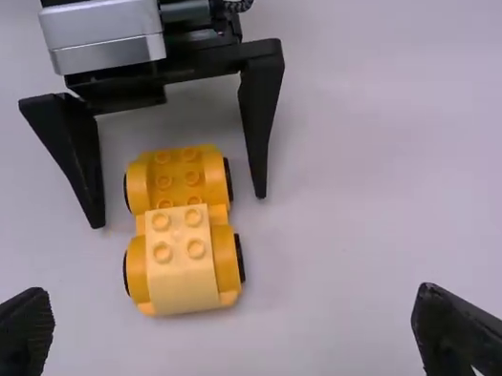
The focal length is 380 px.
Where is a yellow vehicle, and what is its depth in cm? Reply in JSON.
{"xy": [184, 267], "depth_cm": 17.4}
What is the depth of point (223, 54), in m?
0.195
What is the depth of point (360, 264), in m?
0.210
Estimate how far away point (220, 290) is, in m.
0.182
